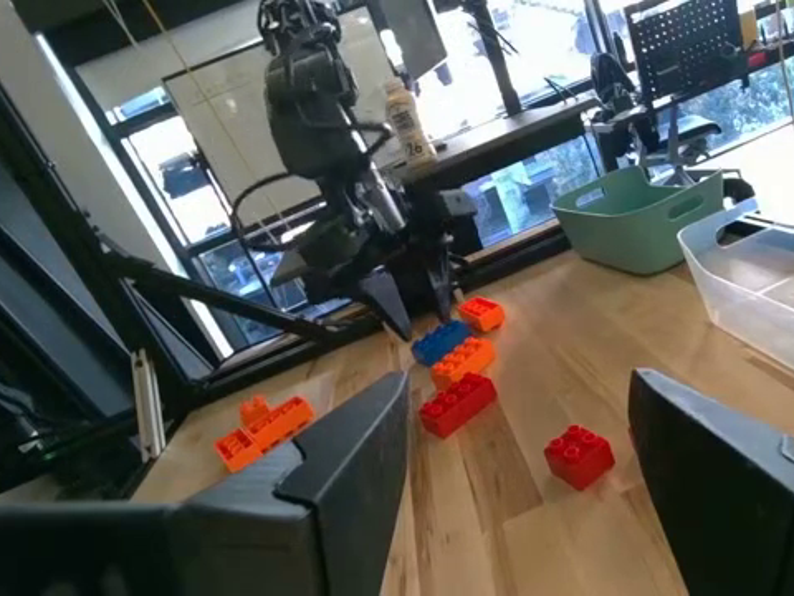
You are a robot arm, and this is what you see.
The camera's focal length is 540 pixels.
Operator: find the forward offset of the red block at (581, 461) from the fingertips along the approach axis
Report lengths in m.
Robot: 0.185 m
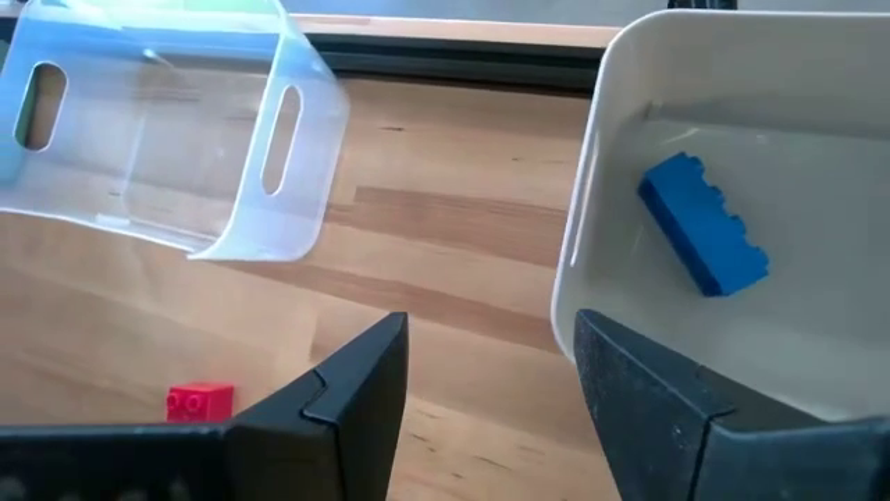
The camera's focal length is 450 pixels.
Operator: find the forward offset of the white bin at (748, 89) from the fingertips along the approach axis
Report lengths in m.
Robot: 0.114 m
